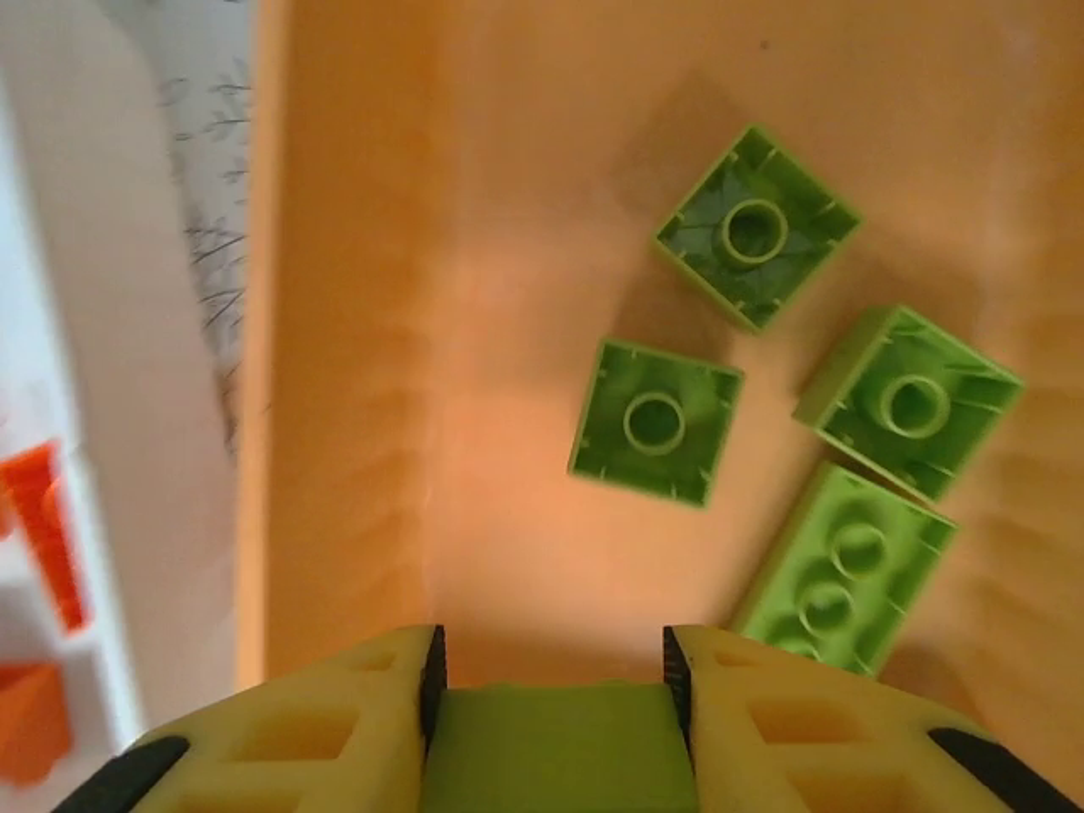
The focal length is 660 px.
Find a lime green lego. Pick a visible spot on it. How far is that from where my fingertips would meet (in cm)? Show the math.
Where the fingertips would meet: pixel (555, 657), depth ≈ 9.3 cm
Lime green lego: pixel (757, 224), depth ≈ 13.7 cm
Ahead = object depth - fingertip depth = 13.7 - 9.3 = 4.4 cm
Right of the fingertips ≈ 4.3 cm
Down from the fingertips ≈ -7.3 cm
Total distance = √(ahead² + right² + down²) = √(4.4² + 4.3² + (-7.3)²) = 9.5 cm
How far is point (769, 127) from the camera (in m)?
0.151
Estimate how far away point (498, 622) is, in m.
0.173
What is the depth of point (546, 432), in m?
0.166
